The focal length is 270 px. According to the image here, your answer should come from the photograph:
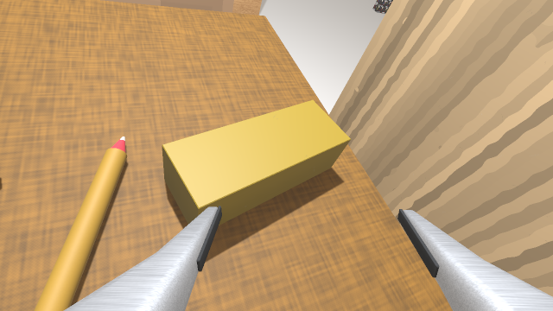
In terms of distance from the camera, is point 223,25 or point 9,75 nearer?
point 9,75

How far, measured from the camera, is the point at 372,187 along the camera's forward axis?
27.8cm

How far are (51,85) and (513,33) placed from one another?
0.554 meters

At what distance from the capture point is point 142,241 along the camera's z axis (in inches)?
7.43

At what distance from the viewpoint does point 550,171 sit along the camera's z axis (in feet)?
1.176

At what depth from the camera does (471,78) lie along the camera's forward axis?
0.429 metres

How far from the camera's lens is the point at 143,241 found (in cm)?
18.9

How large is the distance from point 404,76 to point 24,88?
0.564 meters

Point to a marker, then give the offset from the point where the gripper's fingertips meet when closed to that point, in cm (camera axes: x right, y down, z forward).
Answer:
(83, 233), offset (-13.3, 2.4, 5.2)

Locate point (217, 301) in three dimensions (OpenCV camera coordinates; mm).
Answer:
(-39, 95, 179)

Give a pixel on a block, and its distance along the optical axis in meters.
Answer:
[251,160], 0.200 meters

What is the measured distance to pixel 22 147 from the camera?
0.680ft

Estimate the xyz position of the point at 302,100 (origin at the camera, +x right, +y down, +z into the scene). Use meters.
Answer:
(0.032, -0.067, 0.337)

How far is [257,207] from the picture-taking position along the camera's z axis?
229 mm

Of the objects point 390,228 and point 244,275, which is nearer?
point 244,275

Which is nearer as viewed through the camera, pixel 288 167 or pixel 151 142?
pixel 288 167

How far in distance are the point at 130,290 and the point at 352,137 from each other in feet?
2.194

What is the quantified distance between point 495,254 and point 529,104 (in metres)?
0.233

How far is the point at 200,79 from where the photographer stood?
0.310 m
